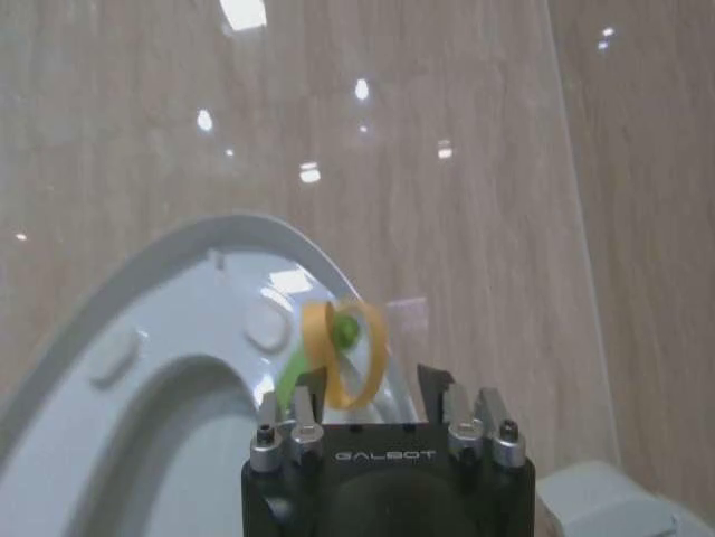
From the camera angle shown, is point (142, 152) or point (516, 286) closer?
point (516, 286)

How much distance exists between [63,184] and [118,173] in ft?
0.41

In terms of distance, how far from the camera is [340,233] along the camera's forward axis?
70.0cm

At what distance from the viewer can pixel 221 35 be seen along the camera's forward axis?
30.27 inches

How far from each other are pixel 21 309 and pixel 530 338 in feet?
3.27

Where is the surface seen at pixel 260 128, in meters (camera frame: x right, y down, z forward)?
(-0.203, -0.219, 0.735)

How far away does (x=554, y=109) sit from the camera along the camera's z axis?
2.285 feet

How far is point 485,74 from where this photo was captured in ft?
2.35

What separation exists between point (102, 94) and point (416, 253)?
72.4 cm

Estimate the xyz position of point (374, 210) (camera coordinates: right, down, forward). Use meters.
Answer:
(0.028, -0.088, 0.698)

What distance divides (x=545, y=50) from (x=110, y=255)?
0.93 m

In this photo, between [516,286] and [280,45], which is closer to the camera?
[516,286]

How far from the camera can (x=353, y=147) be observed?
0.72 m

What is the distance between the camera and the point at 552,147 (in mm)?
689

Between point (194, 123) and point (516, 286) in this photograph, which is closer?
point (516, 286)

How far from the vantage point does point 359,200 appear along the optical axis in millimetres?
704

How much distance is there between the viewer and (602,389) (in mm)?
633

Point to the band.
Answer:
[352, 352]
